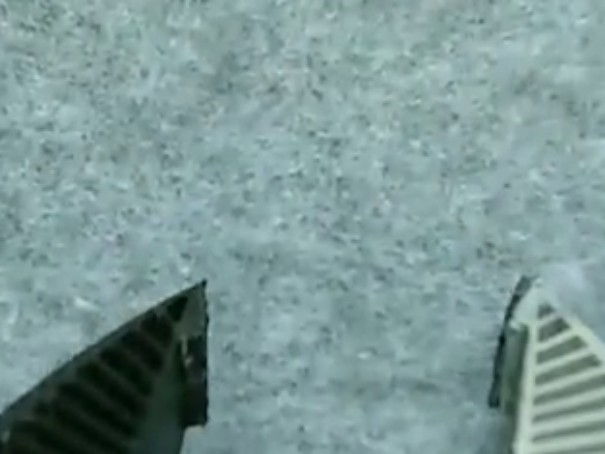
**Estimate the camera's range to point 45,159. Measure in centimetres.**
13.9 cm

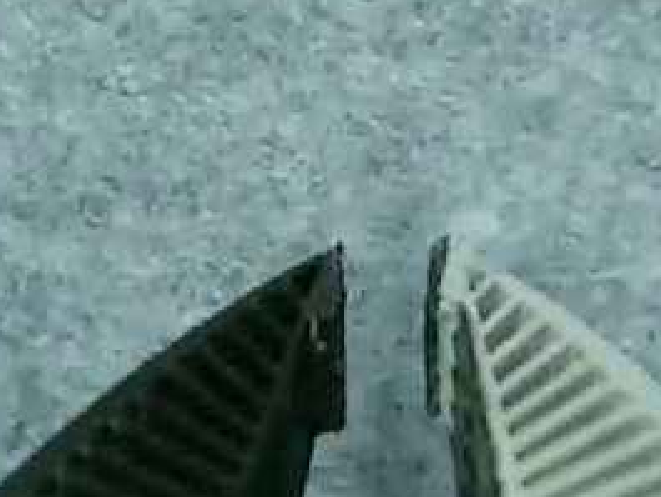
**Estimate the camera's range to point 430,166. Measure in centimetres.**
12.3 cm

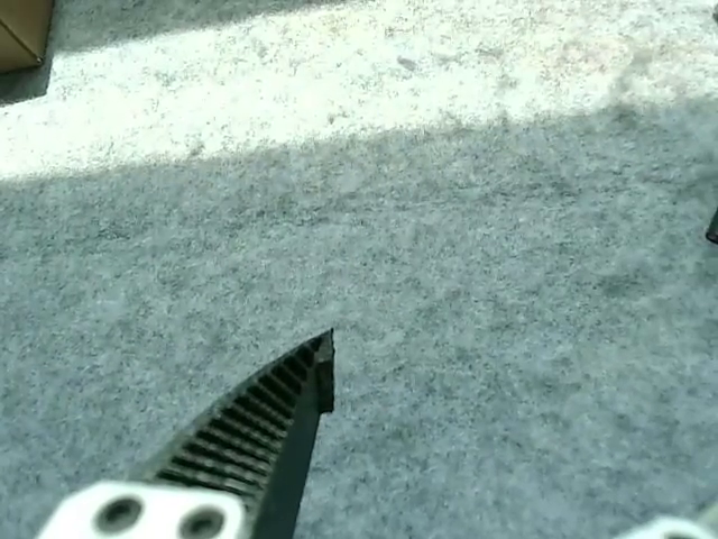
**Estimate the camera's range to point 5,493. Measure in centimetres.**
17.6 cm

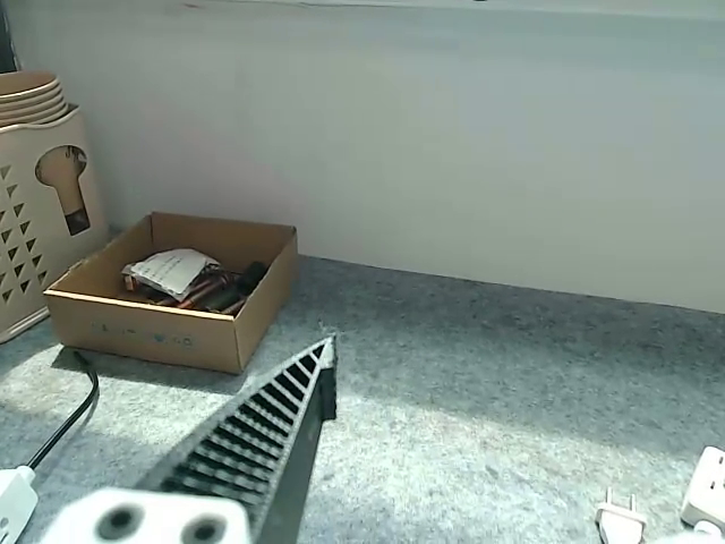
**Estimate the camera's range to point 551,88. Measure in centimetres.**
39.8 cm

